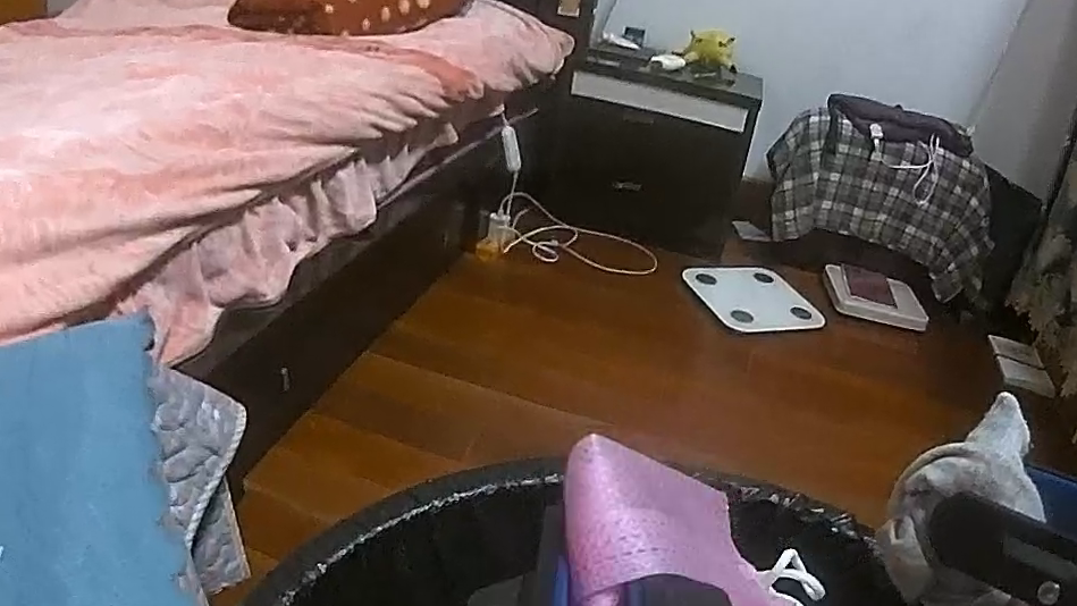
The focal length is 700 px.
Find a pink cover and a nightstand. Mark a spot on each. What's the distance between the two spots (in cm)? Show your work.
Pink cover: pixel (118, 154), depth ≈ 63.7 cm
Nightstand: pixel (654, 149), depth ≈ 170.3 cm
Difference in the image plane ≈ 74.6 cm
Depth difference = 170.3 - 63.7 = 106.6 cm
Distance = sqrt(difference in the image plane^2 + depth difference^2) = sqrt(74.6^2 + 106.6^2) = 130.1 cm
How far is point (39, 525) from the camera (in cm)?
24.9
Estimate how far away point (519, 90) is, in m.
1.596
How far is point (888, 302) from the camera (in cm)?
171.8
